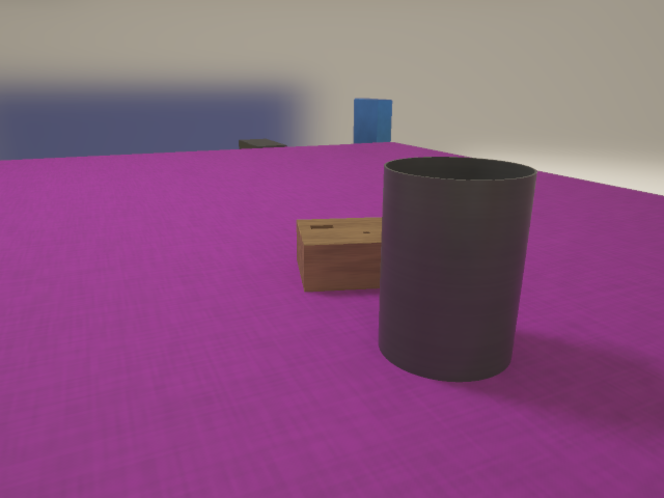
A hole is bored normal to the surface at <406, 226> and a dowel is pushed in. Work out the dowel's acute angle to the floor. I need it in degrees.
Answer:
0
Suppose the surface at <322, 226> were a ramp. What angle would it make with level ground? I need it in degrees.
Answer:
1
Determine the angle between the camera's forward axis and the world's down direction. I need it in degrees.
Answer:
72
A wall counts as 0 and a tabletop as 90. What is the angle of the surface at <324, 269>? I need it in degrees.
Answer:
0
